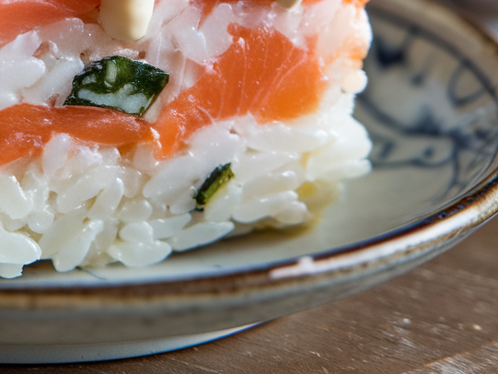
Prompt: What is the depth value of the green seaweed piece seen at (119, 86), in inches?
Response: 9.6in

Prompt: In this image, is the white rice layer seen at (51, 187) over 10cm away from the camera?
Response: Yes

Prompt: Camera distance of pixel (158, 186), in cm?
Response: 25.0cm

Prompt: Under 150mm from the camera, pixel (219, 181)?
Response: No

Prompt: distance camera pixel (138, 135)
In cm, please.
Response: 24.7cm

